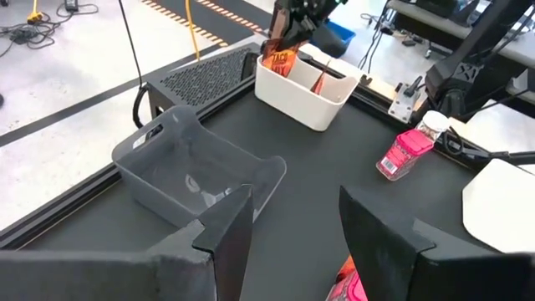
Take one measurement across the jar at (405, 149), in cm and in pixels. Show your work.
True size ≈ 10.4 cm
Edges: (382, 173), (423, 133)
Apparent size = sqrt((423 - 382)^2 + (173 - 133)^2) = 57 px
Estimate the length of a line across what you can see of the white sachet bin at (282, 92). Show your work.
True size ≈ 18.2 cm
Edges: (256, 75), (341, 106)
Apparent size = sqrt((341 - 256)^2 + (106 - 75)^2) = 90 px
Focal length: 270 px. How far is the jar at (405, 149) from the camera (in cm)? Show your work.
Depth = focal length * true size / apparent size = 270 * 10.4 / 57 = 49.3 cm
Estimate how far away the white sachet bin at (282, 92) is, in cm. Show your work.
Depth = focal length * true size / apparent size = 270 * 18.2 / 90 = 54.6 cm
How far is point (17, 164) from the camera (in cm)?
128.1
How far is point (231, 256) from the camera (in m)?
0.077
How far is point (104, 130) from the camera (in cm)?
152.3
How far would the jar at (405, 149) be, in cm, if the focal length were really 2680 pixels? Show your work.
Depth = focal length * true size / apparent size = 2680 * 10.4 / 57 = 489.0 cm
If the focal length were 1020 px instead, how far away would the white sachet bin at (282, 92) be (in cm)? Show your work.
Depth = focal length * true size / apparent size = 1020 * 18.2 / 90 = 206.3 cm
